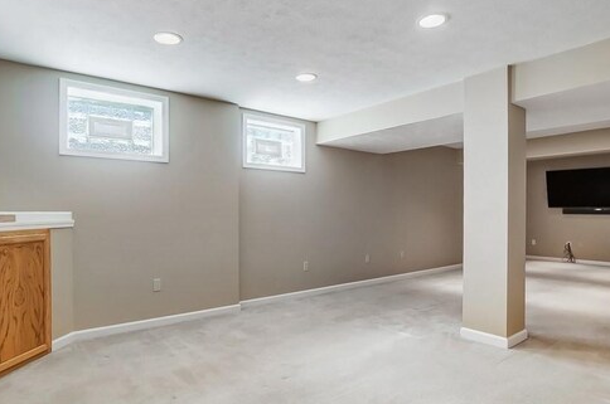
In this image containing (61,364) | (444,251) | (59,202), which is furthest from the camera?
(444,251)

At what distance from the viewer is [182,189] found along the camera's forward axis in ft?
14.1

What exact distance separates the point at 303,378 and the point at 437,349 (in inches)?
52.7

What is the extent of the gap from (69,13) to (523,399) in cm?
390

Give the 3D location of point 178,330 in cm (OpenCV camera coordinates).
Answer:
(-132, 134, 389)

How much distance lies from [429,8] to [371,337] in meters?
2.80

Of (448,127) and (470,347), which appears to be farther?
(448,127)

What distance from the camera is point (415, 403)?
7.86 feet

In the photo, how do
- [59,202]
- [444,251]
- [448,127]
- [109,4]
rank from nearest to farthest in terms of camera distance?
[109,4], [59,202], [448,127], [444,251]

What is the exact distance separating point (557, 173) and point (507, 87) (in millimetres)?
7013

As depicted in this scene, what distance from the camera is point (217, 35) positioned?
289 cm

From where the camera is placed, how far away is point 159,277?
410cm

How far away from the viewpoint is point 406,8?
2.54 m

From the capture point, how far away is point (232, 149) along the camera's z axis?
4.72 meters

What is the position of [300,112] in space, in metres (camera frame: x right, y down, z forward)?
(-0.07, -1.19, 5.19)

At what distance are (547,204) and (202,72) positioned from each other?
29.7ft

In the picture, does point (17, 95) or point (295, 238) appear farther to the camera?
point (295, 238)

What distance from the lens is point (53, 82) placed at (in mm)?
3532

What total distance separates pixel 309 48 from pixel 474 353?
2906 millimetres

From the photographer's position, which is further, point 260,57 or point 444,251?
point 444,251

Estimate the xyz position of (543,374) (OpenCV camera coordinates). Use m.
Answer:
(1.77, 1.29, 2.88)

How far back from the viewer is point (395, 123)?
4.61 m

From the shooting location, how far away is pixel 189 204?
4366mm
